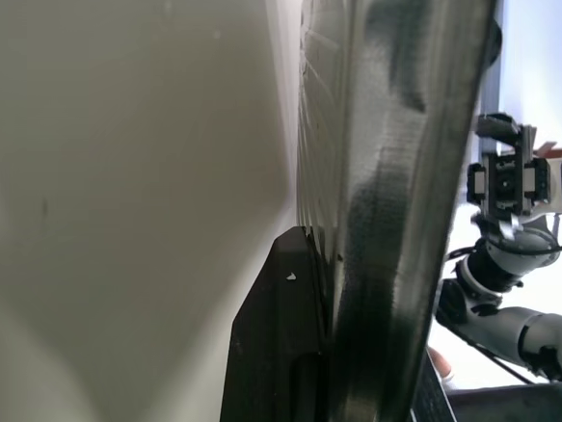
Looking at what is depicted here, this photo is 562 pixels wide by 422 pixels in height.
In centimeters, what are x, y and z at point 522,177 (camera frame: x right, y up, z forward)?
(19.7, 2.7, 31.0)

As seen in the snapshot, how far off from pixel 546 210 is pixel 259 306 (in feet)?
1.072

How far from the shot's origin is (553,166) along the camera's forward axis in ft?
0.988

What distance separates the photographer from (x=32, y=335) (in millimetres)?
76

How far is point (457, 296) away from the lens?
1.396 ft

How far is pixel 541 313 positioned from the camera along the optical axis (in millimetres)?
394

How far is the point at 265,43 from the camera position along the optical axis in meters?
0.214

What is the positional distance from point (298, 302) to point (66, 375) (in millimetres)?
57

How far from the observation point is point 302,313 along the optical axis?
0.065 m

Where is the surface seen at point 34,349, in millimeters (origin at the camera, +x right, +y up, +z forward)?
(-51, -29, 77)

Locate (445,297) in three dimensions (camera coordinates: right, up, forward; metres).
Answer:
(0.187, -0.098, 0.433)

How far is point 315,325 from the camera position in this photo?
63mm

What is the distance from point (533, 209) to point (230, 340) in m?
0.333

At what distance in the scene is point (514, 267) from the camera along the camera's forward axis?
1.241 feet

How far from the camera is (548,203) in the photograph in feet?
1.002
